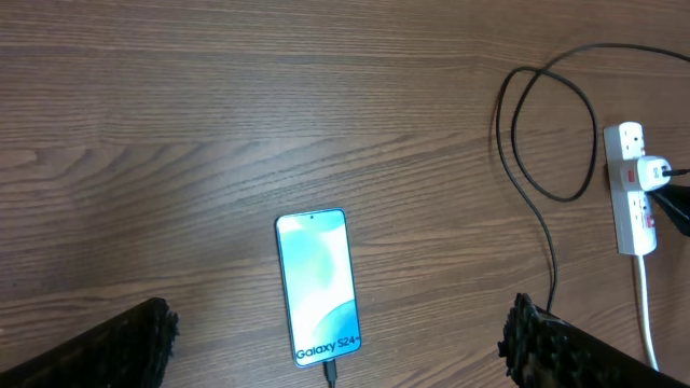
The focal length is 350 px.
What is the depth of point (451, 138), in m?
0.446
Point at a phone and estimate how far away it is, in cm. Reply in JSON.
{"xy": [313, 232], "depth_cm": 36.9}
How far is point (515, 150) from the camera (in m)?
0.482
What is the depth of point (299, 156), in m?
0.375
